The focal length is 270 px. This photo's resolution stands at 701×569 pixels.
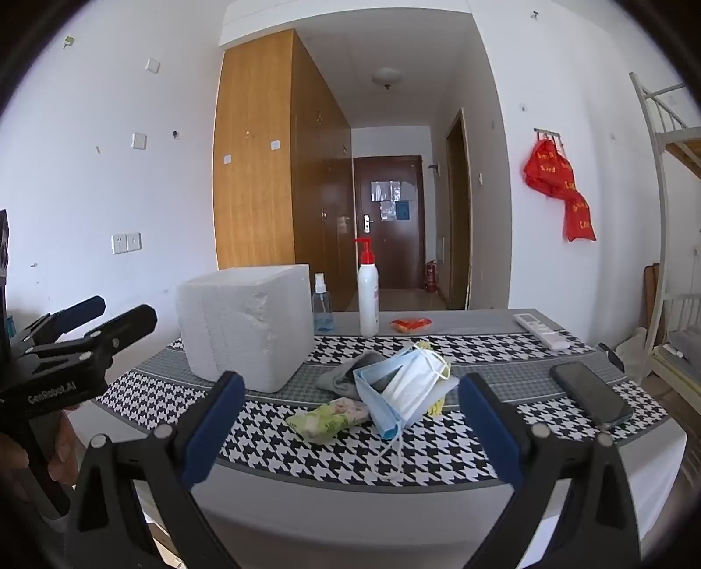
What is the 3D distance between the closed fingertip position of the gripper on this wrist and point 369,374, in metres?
0.205

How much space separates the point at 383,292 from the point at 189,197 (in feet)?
9.932

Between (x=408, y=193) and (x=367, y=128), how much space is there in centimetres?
121.7

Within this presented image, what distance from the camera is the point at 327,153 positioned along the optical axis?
229.1 centimetres

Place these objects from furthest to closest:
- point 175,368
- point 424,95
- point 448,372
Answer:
point 424,95, point 175,368, point 448,372

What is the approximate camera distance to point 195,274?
1.457 metres

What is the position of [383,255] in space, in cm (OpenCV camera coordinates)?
(47.9, -64.0, 398.4)

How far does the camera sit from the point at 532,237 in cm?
122.6

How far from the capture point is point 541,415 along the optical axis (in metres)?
0.252

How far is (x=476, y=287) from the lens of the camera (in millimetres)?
1975

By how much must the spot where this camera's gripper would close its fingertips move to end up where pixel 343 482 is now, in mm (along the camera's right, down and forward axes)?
(-9, 137, 79)

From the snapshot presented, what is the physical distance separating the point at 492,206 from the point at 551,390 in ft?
5.106

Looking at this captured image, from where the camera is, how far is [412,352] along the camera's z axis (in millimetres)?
349

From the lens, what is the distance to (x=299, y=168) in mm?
1600

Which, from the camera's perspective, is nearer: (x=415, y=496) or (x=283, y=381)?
(x=415, y=496)

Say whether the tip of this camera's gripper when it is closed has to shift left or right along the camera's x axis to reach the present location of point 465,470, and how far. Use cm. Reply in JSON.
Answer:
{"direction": "right", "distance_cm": 11.0}

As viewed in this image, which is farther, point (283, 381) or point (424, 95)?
point (424, 95)

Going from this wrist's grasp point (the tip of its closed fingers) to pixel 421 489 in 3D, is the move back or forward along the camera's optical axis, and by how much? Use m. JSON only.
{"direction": "forward", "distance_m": 0.063}

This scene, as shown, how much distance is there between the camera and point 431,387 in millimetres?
310

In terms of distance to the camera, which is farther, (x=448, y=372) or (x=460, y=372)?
(x=460, y=372)

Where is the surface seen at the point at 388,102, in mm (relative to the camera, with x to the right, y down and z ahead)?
(460, -2397, 2623)

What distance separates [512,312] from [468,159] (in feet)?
5.954

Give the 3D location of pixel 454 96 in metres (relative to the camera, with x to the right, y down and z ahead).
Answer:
(0.977, -1.903, 1.853)

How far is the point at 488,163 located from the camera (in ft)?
4.779

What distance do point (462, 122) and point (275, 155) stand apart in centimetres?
159.6

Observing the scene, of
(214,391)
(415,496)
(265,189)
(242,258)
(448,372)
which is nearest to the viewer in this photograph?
(214,391)

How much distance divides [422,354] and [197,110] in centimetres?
190.3
